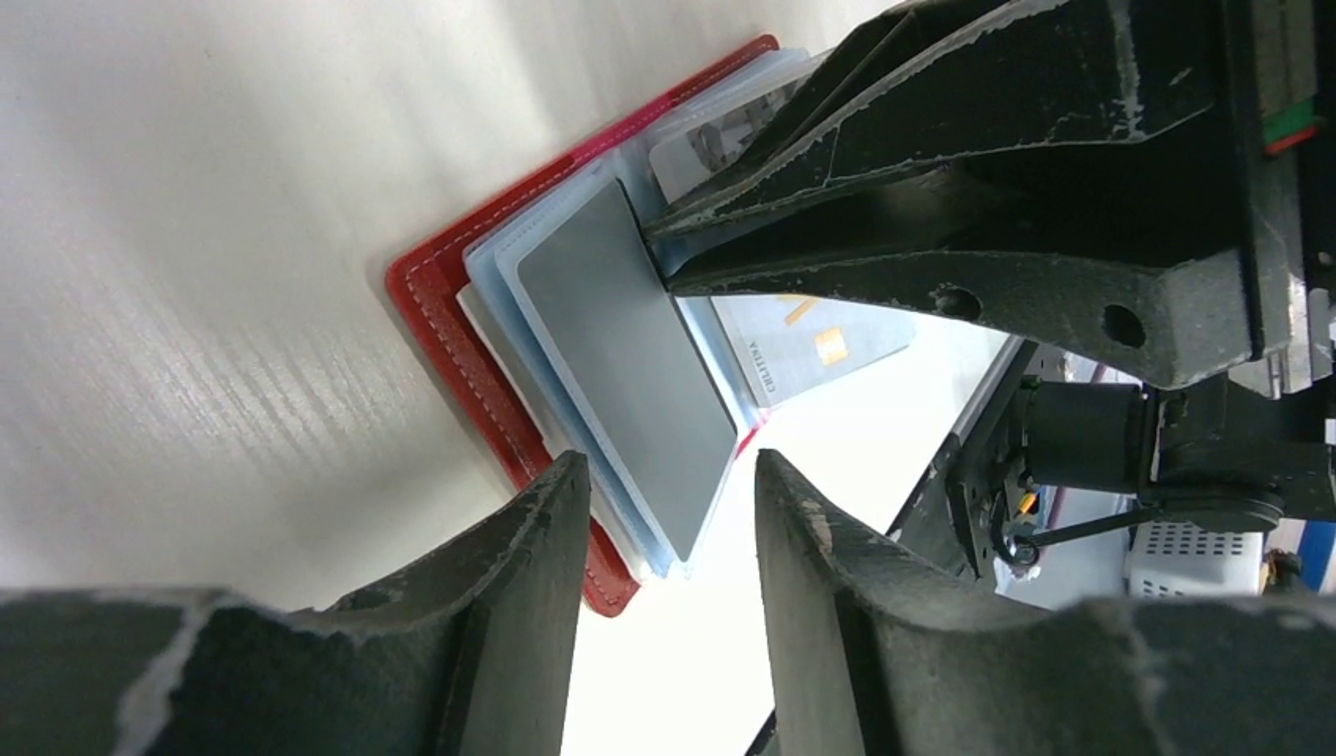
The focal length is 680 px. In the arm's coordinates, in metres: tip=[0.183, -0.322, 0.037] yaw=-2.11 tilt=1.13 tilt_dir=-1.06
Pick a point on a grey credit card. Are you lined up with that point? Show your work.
Grey credit card: at (642, 392)
Where the gripper would land if it went straight down: (632, 462)
Error right in the picture ≈ 0.007 m
Error up in the picture ≈ 0.016 m
Picture right, in the arm's axes = (cos(yaw), sin(yaw)) = (cos(-2.11), sin(-2.11)) = (-0.513, -0.858)
Picture up, in the arm's axes = (-sin(yaw), cos(yaw)) = (0.858, -0.513)
Move = error right * picture right + error up * picture up = 0.007 * (-0.513, -0.858) + 0.016 * (0.858, -0.513) = (0.010, -0.014) m
Target = tip + move = (0.183, -0.322) + (0.010, -0.014) = (0.193, -0.336) m
Distance to move = sqrt(0.010^2 + (-0.014)^2) = 0.017 m
Lined up (within 0.02 m)? 0.017 < 0.02, so yes
